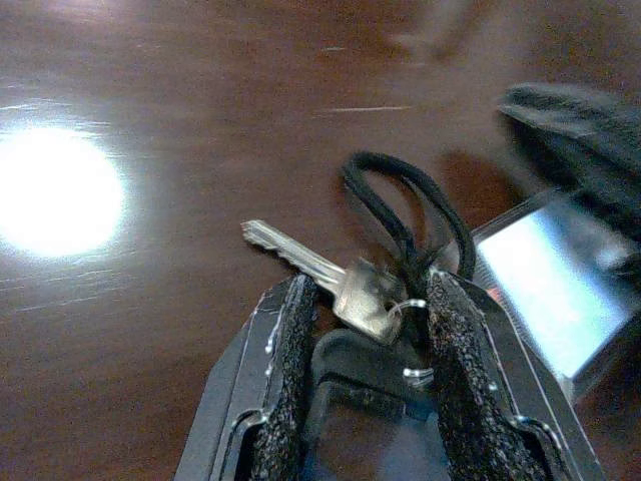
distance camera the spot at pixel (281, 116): approximately 13.0 cm
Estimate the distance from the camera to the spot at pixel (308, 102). approximately 13.5 cm
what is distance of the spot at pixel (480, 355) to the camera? approximately 7.2 cm
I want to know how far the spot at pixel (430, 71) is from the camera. approximately 15.8 cm
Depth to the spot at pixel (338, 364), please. approximately 10.1 cm
